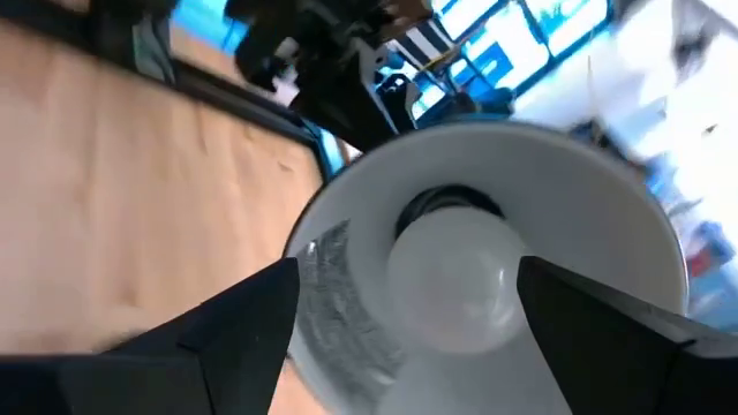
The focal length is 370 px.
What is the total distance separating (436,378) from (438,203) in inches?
3.16

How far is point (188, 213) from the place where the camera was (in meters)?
0.451

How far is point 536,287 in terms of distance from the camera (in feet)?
0.309

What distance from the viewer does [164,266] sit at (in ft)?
1.284

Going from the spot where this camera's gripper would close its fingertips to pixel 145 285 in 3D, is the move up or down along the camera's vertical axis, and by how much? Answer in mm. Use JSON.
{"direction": "down", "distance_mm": 58}

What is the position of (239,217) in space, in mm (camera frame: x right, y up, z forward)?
(-187, -12, 507)

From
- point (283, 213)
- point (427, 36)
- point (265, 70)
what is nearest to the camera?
point (265, 70)

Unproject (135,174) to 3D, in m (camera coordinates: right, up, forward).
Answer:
(-0.278, 0.039, 0.427)

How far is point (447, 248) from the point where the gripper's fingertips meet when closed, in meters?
0.068

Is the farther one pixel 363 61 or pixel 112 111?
pixel 112 111

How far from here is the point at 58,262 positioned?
12.73 inches

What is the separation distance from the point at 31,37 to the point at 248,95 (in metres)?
0.296

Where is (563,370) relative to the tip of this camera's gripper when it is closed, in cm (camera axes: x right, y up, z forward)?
(3.2, -1.8, -2.5)

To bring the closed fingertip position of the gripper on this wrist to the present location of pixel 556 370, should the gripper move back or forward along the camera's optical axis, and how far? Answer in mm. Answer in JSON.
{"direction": "back", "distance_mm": 22}

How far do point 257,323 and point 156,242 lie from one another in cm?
38.6

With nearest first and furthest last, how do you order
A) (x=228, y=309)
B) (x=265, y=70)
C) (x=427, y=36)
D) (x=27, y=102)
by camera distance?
(x=228, y=309) < (x=265, y=70) < (x=27, y=102) < (x=427, y=36)

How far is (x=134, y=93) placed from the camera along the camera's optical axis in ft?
1.622

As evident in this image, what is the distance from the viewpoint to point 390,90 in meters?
0.289

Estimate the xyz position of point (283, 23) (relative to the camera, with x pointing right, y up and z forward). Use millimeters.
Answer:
(-46, 92, 184)

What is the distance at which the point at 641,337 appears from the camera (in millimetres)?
62

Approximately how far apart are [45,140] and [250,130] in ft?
0.975

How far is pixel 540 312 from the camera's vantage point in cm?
9.3

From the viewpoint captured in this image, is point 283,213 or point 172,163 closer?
point 172,163

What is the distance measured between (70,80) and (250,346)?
52.6 cm

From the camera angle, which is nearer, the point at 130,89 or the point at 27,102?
the point at 27,102

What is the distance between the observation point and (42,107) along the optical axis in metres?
0.392

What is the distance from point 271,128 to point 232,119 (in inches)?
3.18
